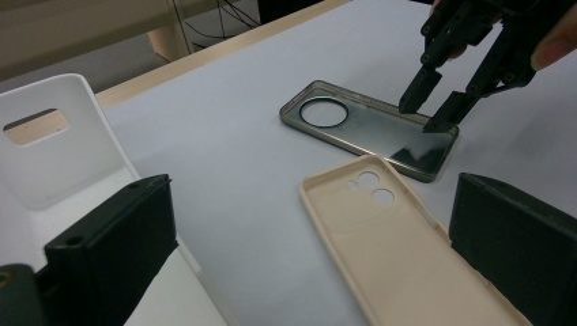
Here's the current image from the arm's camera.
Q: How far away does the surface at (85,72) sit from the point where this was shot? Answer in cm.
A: 197.3
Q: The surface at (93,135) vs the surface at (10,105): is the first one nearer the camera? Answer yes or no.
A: No
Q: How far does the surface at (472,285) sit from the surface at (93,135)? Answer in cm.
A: 31.6
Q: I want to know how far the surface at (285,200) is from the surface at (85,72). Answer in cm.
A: 229.5
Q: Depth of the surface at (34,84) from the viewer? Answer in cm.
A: 21.6
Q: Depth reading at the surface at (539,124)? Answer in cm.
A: 29.3
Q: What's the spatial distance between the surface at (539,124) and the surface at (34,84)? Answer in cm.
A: 44.5
